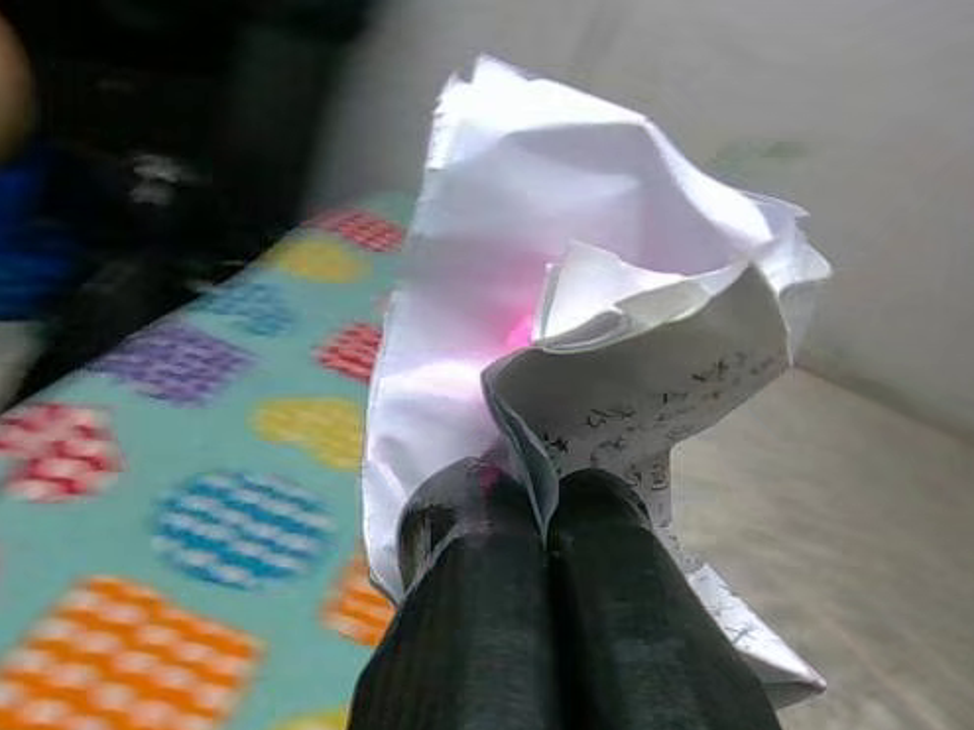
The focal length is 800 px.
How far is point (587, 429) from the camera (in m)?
0.101
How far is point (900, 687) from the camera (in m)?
0.703
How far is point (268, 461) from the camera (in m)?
0.664
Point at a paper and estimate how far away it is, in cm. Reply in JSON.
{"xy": [632, 276], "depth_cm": 10.6}
